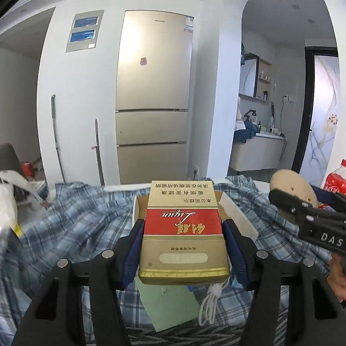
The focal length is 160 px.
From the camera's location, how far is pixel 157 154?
122.3 centimetres

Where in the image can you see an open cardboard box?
(234, 215)

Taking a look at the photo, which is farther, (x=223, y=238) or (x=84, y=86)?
(x=84, y=86)

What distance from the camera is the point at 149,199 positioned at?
12.9cm

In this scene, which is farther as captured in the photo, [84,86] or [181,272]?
[84,86]

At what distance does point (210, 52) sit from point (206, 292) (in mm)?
1663

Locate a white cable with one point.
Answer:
(212, 303)

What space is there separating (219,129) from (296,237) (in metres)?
1.223

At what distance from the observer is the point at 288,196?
0.134 metres

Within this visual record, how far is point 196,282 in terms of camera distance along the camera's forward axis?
0.086 metres

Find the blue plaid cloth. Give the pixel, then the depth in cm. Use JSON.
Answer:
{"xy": [84, 221], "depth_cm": 32.8}

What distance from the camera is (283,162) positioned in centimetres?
181.9

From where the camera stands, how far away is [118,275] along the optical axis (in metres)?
0.061

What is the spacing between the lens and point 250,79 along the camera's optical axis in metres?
1.747

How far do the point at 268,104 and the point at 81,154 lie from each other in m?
2.422

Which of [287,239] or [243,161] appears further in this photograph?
[243,161]

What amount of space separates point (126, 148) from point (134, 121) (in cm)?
20.0

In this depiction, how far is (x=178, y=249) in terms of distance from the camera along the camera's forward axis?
0.311 ft

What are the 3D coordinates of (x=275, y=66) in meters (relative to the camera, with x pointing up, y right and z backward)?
(1.573, 1.437, -1.634)

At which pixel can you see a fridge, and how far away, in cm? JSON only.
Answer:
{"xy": [153, 106], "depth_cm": 108.2}

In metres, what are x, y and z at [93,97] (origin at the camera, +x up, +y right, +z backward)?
(0.739, -0.786, -1.345)
